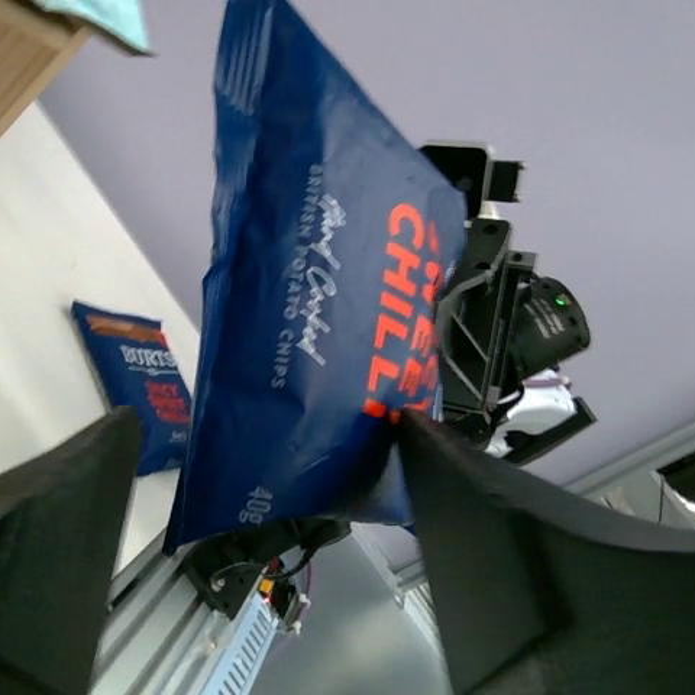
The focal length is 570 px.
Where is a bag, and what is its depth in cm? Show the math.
Pixel: (313, 304)
Opposite edges: (302, 516), (348, 73)
Size in pixels = √((348 − 302)² + (516 − 73)²) = 445 px
Real size ≈ 10.0 cm
Distance from the camera = focal length × real size / size in pixels = 570 × 10.0 / 445 = 12.8 cm
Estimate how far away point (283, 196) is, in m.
0.116
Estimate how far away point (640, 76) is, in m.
0.667
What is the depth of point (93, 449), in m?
0.113
